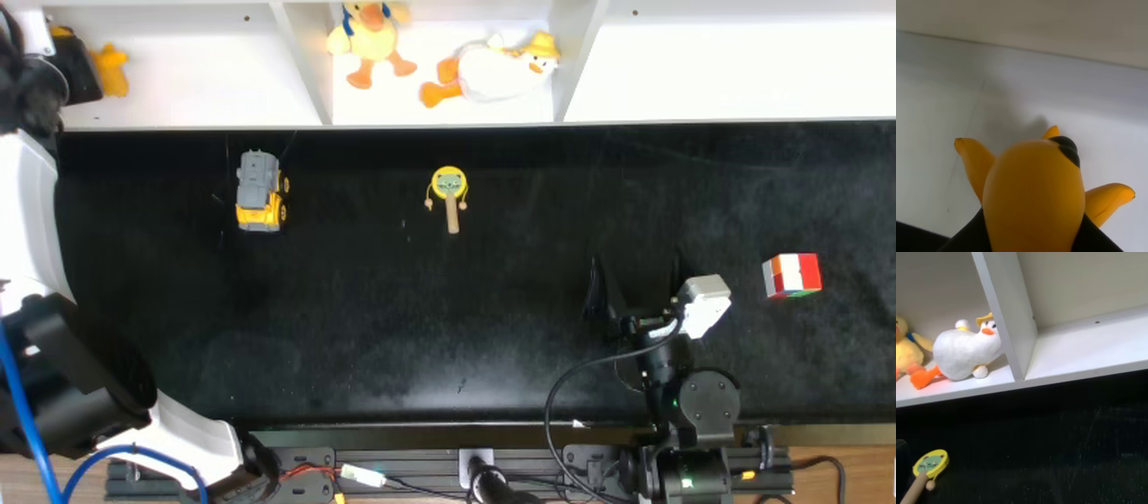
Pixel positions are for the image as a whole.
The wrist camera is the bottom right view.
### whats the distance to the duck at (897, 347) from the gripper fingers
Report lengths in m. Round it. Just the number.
0.43

